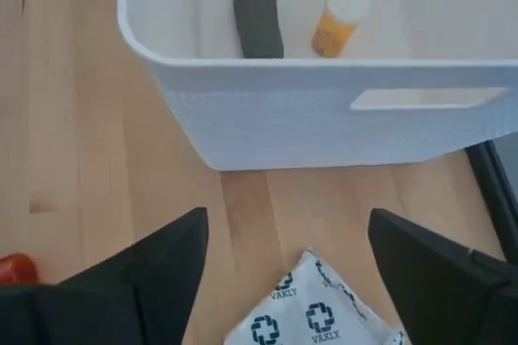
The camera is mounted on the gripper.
Q: In the image, does the orange vial at (341, 23) appear to the left of the gripper?
A: Nope
Q: Say the gripper slides left. Does it end up farther from the white printed packet at (316, 307)?
A: Yep
Q: is the white tub at (268, 105) close enough for the fingertips if they can only reach 0.05 metres?
A: Nope
Q: What depth direction, closer to the camera or farther from it, takes the orange vial at (341, 23) to the white tub at (268, 105)?
A: Closer
Q: In camera depth, does carrying the white tub at (268, 105) to the white printed packet at (316, 307) take it farther from the lens or closer to the lens?
A: Farther
Q: Approaching the white printed packet at (316, 307): gripper down or up in the image?
A: Down
